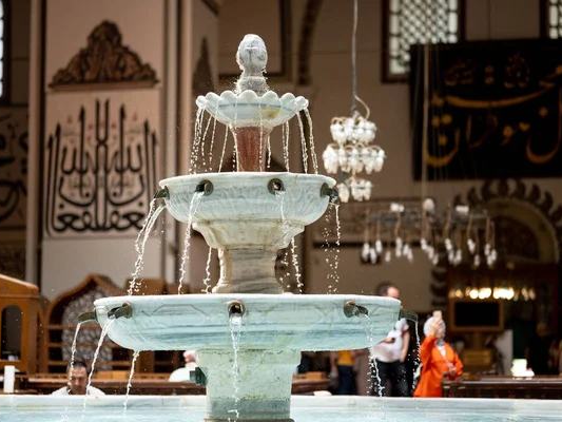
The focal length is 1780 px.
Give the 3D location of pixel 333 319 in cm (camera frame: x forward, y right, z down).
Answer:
(490, 15, 30)

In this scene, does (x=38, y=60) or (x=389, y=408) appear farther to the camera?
(x=38, y=60)

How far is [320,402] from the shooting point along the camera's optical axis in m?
7.46

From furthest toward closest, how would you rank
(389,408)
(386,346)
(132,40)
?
(132,40), (386,346), (389,408)

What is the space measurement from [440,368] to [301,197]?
15.6 ft

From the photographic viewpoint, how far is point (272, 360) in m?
5.27

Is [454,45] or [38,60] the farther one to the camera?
[454,45]

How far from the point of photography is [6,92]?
64.3ft

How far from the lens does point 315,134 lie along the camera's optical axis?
63.5ft

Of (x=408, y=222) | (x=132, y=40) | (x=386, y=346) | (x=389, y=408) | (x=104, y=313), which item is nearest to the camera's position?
(x=104, y=313)

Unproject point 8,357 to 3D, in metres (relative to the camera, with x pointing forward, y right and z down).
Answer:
(14.51, -2.21, 1.19)

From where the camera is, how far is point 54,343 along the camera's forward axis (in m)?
13.4

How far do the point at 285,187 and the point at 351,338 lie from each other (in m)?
0.50

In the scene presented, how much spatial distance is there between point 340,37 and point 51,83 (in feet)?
18.9

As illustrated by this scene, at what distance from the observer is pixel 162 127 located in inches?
567

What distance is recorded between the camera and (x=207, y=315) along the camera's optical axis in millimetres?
4823

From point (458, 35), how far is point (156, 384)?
1038 cm

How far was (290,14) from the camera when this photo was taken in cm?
1955

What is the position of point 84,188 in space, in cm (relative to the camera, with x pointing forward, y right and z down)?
(1468, -162, -19)

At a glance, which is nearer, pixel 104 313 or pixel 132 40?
pixel 104 313

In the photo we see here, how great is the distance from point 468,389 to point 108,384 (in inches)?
86.8

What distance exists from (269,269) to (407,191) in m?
14.2

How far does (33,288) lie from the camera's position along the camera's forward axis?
11.0 m
